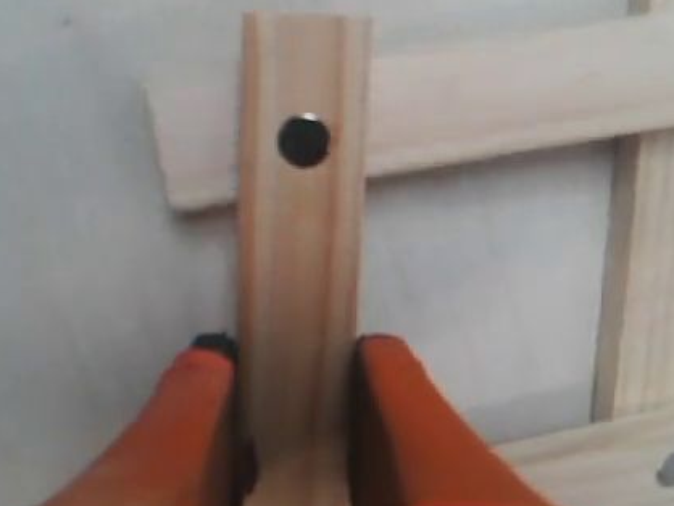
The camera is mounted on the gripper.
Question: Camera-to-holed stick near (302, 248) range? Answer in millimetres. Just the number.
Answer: 110

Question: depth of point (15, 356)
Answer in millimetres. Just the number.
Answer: 125

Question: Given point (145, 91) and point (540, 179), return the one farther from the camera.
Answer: point (540, 179)

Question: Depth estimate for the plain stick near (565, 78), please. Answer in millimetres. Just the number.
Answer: 125

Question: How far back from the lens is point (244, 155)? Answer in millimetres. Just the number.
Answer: 107

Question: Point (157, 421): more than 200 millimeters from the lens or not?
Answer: no

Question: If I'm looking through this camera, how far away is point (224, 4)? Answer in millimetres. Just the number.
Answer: 116

